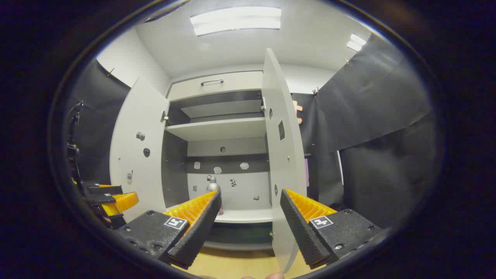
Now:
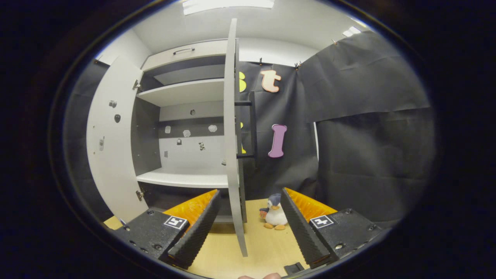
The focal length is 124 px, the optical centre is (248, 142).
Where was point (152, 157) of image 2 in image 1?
[181, 191]
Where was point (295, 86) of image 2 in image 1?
[317, 115]
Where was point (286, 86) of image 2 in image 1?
[308, 116]
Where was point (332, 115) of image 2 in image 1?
[355, 141]
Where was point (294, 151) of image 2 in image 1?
[320, 180]
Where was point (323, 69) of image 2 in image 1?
[341, 93]
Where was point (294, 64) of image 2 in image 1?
[312, 91]
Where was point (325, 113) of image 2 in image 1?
[348, 140]
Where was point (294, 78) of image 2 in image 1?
[314, 106]
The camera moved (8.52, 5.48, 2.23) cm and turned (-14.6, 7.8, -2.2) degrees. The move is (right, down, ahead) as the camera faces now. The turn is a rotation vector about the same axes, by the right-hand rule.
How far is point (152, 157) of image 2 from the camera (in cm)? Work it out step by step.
Match in image 1: (181, 191)
Lens distortion: too large to triangulate
Estimated depth: about 55.0 cm
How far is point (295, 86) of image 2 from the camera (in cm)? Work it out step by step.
Match in image 1: (317, 115)
Lens distortion: too large to triangulate
Estimated depth: about 95.8 cm
